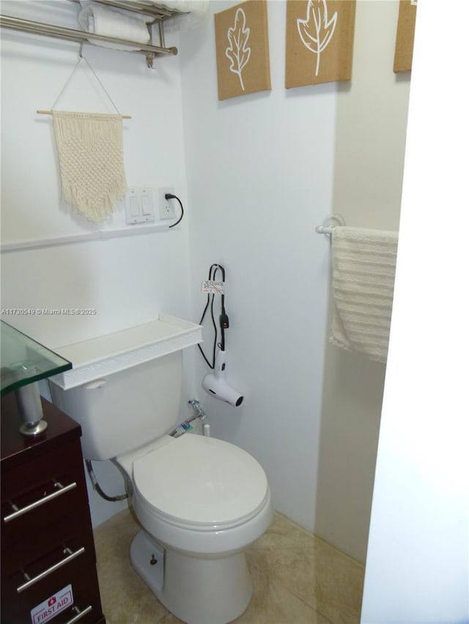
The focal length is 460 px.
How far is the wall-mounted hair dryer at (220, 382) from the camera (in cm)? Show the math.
Edge pixels: (217, 350), (239, 406)
Real span ≈ 24.0 cm
Span in pixels = √((239 - 217)² + (406 - 350)²) = 60 px
Distance = focal length × real span / span in pixels = 460 × 24.0 / 60 = 184.0 cm
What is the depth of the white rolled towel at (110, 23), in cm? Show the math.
Edge pixels: (78, 14), (149, 33)
Real span ≈ 21.0 cm
Span in pixels = √((149 - 78)² + (33 - 14)²) = 73 px
Distance = focal length × real span / span in pixels = 460 × 21.0 / 73 = 132.3 cm
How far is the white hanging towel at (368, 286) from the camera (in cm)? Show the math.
Edge pixels: (368, 229), (359, 352)
Real span ≈ 34.5 cm
Span in pixels = √((368 - 359)² + (352 - 229)²) = 123 px
Distance = focal length × real span / span in pixels = 460 × 34.5 / 123 = 129.0 cm
